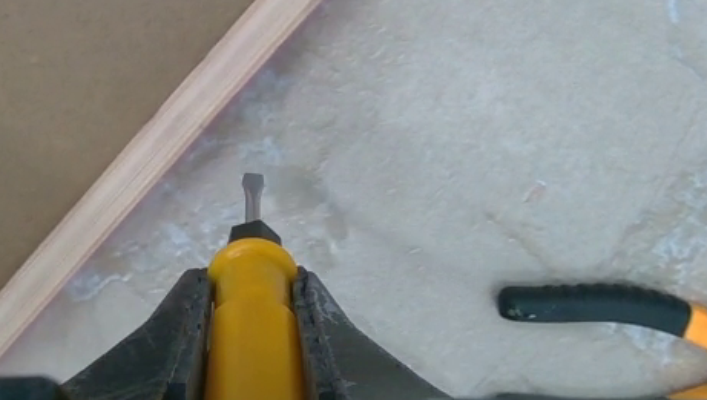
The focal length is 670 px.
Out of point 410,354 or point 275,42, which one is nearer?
point 275,42

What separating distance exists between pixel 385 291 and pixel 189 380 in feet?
0.534

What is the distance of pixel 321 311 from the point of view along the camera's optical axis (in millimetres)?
114

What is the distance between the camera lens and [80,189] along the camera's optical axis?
221 millimetres

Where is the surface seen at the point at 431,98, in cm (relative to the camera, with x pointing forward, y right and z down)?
(23.0, 2.6, -3.4)

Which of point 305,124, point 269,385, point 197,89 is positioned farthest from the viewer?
point 305,124

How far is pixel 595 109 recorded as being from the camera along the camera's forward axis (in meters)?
0.232

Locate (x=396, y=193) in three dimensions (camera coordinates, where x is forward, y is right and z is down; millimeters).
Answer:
(235, 14, -2)

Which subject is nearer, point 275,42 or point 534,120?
point 275,42

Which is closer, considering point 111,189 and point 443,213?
point 111,189

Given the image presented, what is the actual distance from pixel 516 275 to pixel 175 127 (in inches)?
5.02

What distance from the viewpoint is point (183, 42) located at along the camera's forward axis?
0.213 m

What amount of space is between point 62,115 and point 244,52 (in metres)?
0.068

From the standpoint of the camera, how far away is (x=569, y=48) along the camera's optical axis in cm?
22.8

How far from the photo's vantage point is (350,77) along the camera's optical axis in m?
0.227

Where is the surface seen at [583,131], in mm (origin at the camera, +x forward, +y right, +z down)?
(233, 76, -23)

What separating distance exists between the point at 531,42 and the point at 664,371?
0.408ft

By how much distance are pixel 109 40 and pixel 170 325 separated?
0.141 metres

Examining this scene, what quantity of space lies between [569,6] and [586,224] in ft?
0.240

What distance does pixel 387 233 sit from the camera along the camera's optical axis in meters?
0.238

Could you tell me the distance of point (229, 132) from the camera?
22.9 centimetres

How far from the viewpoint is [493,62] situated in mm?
228

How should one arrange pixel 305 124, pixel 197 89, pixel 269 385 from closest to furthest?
pixel 269 385 < pixel 197 89 < pixel 305 124
